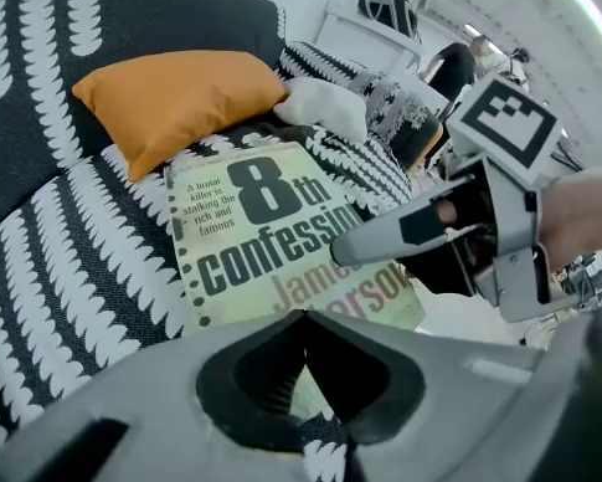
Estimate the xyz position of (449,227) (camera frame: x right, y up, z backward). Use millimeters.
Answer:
(100, 7, -105)

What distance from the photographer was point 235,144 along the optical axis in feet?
0.923

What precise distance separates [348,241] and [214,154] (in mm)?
241

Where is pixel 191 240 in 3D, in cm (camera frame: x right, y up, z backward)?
(-9.1, -0.1, -14.4)

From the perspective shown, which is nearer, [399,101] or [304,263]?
[304,263]

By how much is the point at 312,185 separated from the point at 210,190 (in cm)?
10.7

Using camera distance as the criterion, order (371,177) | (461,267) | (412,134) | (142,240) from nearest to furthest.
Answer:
(461,267) < (142,240) < (371,177) < (412,134)

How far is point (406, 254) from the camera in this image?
4.51 inches

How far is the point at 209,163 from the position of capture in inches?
7.23

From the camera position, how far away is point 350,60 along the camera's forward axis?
0.423m

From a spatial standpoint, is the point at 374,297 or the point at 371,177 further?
the point at 371,177

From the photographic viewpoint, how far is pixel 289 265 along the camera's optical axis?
0.510 ft

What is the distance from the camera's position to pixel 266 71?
30.2 centimetres

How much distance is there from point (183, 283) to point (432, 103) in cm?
119.3

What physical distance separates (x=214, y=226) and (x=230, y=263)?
3.7cm

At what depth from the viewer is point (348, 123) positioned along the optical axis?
361 mm

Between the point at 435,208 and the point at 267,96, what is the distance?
375 millimetres

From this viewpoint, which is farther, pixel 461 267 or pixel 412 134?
pixel 412 134

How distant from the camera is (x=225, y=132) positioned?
0.291 metres

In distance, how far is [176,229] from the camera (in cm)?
14.5

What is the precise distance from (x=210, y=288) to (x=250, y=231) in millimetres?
58

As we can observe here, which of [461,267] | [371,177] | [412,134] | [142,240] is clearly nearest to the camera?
[461,267]

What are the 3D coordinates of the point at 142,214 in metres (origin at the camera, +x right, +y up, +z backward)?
(-0.178, 0.026, -0.172)
